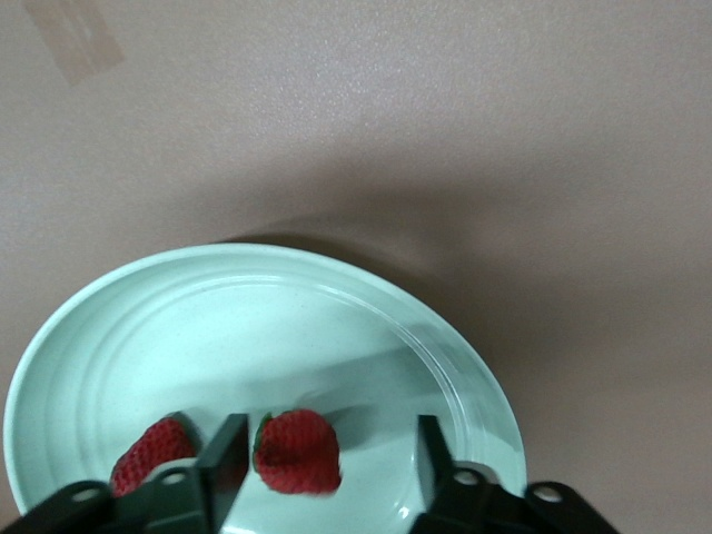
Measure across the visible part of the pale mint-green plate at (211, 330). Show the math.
Physical span ≈ 17.2 cm
Edge pixels: (10, 388), (500, 388)
Apparent span = 500 − 10 = 490 px
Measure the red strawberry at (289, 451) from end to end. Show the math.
Physical span ≈ 3.1 cm
Edge pixels: (254, 451), (338, 451)
Apparent span = 338 − 254 = 84 px
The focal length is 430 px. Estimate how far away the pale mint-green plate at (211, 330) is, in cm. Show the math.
Distance from the camera = focal length × physical span / apparent span = 430 × 17.2 / 490 = 15.1 cm
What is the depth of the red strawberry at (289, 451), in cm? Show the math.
Distance from the camera = focal length × physical span / apparent span = 430 × 3.1 / 84 = 15.9 cm
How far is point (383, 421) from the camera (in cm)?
17.4
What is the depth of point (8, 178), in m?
0.159
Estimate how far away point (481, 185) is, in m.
0.150
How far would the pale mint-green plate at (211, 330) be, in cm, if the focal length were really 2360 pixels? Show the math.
Distance from the camera = focal length × physical span / apparent span = 2360 × 17.2 / 490 = 82.8 cm
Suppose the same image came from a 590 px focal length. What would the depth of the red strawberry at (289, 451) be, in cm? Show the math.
Distance from the camera = focal length × physical span / apparent span = 590 × 3.1 / 84 = 21.8 cm
